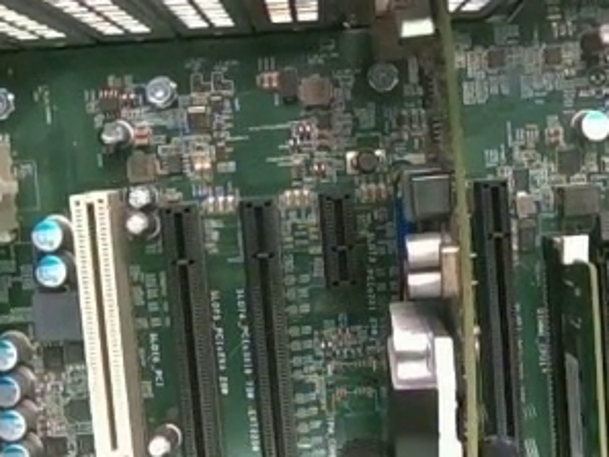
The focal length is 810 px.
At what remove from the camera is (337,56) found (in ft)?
0.705

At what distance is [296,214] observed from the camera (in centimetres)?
21.9

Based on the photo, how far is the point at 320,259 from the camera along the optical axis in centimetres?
22.0

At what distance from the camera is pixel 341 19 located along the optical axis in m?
0.204

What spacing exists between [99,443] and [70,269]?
0.147 ft

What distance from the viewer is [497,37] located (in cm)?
21.4

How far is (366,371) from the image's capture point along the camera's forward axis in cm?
22.2

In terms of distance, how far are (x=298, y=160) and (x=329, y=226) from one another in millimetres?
20

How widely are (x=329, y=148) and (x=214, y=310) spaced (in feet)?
0.174

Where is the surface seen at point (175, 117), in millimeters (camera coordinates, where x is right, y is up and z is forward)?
(-34, 29, 217)

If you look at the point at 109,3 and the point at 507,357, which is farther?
the point at 507,357

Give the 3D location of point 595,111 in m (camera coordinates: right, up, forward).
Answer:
(0.078, 0.031, 0.209)

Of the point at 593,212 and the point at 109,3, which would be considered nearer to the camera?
the point at 109,3

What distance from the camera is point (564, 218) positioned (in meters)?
0.216

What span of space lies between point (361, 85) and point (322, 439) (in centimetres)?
9.7

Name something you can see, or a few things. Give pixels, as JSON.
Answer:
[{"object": "gpu", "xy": [427, 394]}]

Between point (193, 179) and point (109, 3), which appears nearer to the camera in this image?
point (109, 3)

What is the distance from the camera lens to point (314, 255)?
0.220m
